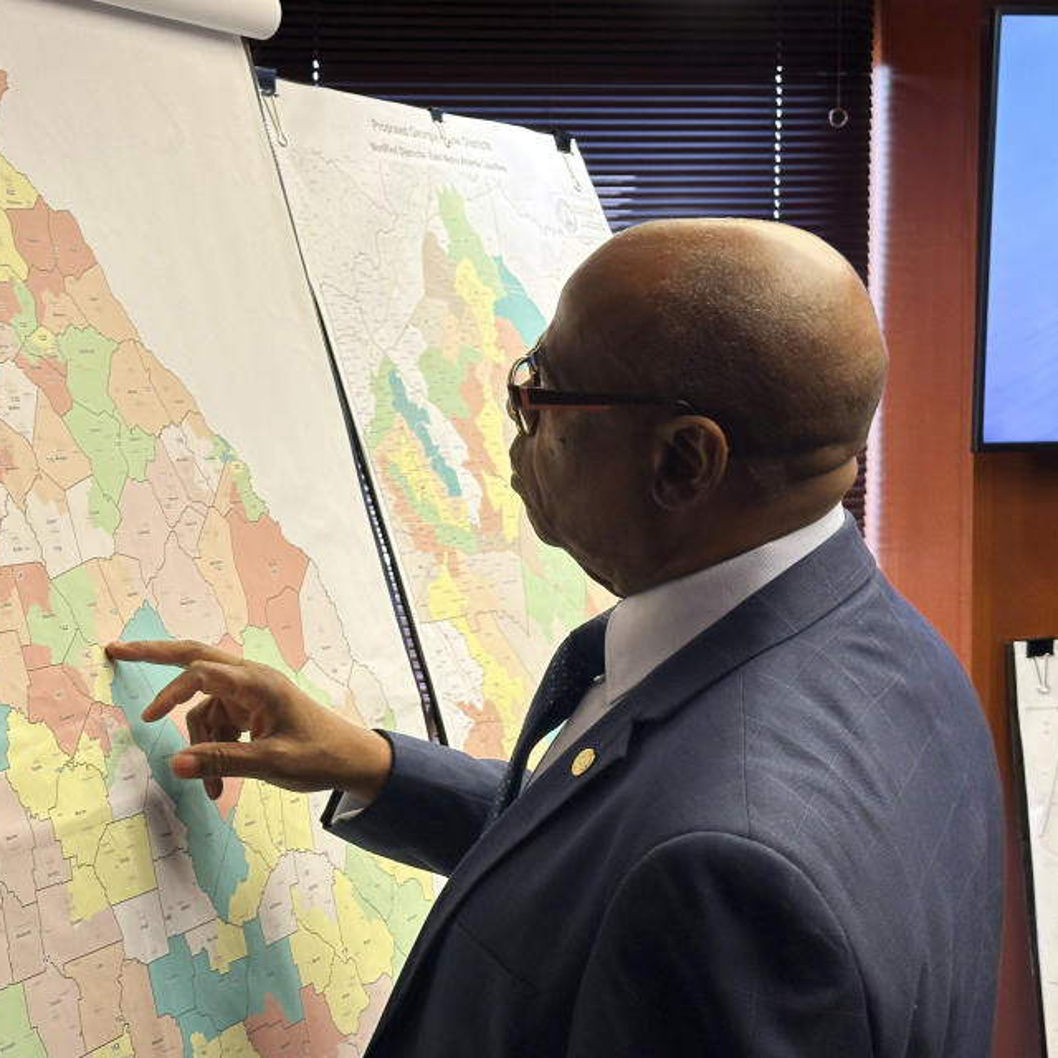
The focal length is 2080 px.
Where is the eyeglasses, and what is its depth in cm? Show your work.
Position in the image: (561, 399)
Edge pixels: (508, 389), (693, 409)
Apparent span = √((693 - 508)² + (409 - 389)²) = 186 px
Physical span ≈ 12.0 cm
Depth = focal length × physical span / apparent span = 2080 × 12.0 / 186 = 134.2 cm
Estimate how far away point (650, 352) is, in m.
1.23
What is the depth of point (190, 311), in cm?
164.1
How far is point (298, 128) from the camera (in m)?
1.91
